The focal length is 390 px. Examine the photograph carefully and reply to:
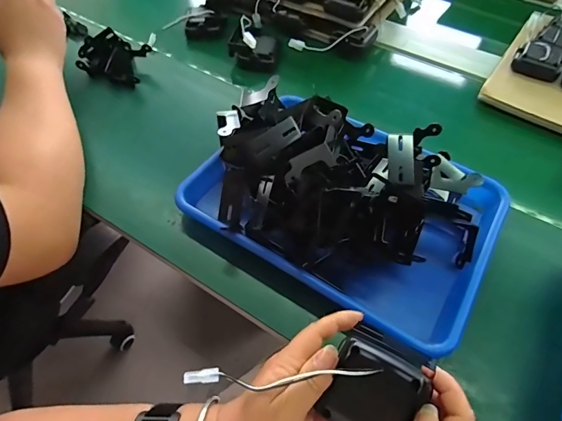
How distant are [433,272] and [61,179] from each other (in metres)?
0.419

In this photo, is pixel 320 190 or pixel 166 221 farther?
pixel 166 221

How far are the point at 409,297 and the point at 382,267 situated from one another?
0.045m

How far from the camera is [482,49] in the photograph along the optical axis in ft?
3.224

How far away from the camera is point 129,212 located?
1.514ft

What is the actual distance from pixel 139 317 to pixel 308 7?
0.887 m

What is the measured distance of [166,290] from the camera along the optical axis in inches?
42.39

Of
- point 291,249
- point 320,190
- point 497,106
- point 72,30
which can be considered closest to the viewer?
point 320,190

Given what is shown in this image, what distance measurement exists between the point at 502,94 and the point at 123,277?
3.196 ft

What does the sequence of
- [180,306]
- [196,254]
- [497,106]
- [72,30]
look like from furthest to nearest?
[180,306]
[72,30]
[497,106]
[196,254]

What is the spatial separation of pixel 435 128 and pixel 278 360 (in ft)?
1.050

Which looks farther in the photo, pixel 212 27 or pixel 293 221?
pixel 212 27

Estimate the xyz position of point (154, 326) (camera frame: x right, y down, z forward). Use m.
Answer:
(-0.356, 0.327, 1.084)

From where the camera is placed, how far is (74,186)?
1.436 ft

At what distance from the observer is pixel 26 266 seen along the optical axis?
378mm

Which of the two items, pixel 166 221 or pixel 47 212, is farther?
pixel 166 221

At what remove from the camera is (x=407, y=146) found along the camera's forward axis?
1.309 ft

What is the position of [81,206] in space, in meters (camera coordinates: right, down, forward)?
(-0.228, -0.004, 0.441)

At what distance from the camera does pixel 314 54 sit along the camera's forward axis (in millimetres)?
681

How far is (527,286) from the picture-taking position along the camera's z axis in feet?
1.692

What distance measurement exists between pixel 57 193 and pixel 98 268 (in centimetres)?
36.8

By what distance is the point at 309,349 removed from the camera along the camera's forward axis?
293mm

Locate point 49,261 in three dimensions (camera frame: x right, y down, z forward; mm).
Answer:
(-241, 53, 402)
